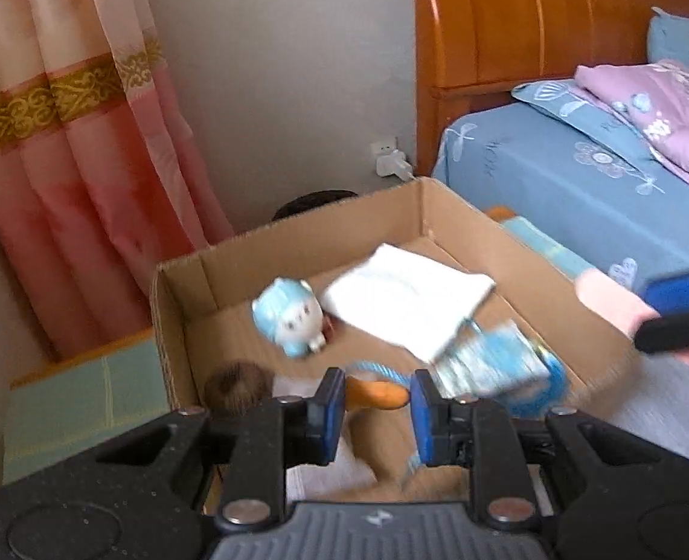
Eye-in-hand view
Which one is closer to the lens, pixel 157,149 or pixel 168,315, in this image? Answer: pixel 168,315
Which one is closer to the lens, pixel 628,3 or pixel 575,365, in this image? Answer: pixel 575,365
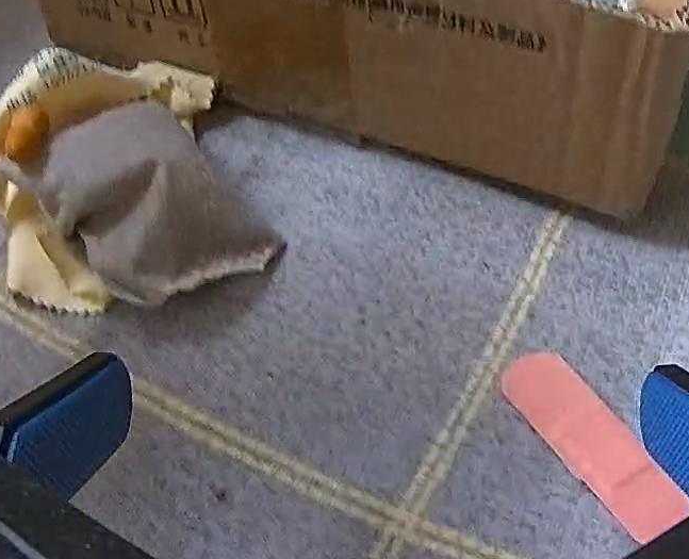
Which one is closer to the lens, pixel 165,365 or pixel 688,118, in this image? Answer: pixel 165,365
Which one is closer to the lens, pixel 255,186 or pixel 276,409, in this image? Answer: pixel 276,409
